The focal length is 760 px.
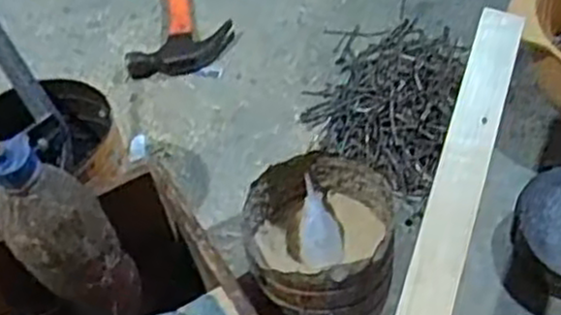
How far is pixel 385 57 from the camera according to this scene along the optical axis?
3.015 ft

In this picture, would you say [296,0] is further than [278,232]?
Yes

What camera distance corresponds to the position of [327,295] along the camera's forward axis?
1.993ft

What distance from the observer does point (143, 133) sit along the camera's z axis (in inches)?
34.39

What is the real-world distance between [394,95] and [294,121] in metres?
0.12

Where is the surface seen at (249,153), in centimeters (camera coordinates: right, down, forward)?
(-3.4, -0.4, 85.0)

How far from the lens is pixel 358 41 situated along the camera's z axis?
94.8cm

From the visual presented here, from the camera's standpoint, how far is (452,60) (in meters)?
0.91

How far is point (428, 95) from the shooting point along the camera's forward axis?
85.3 cm

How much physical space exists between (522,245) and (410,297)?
0.786 feet

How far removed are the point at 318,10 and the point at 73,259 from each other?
541 millimetres

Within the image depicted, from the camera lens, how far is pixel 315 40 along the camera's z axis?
0.96m

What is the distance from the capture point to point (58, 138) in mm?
727

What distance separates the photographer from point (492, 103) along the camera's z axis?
0.60 meters

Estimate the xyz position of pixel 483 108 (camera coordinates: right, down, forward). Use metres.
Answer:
(0.163, -0.040, 0.601)

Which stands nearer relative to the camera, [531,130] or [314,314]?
[314,314]

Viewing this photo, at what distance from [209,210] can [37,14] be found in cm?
42.7

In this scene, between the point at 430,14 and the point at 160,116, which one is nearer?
the point at 160,116

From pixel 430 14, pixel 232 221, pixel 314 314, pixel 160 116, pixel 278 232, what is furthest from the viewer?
pixel 430 14

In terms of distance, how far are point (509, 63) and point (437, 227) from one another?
0.545ft

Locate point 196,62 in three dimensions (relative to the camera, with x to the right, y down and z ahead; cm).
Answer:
(-10.2, -11.6, 94.1)

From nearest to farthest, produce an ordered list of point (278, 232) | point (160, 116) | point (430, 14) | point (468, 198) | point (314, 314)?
point (468, 198) < point (314, 314) < point (278, 232) < point (160, 116) < point (430, 14)

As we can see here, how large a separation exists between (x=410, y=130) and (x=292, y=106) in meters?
0.15
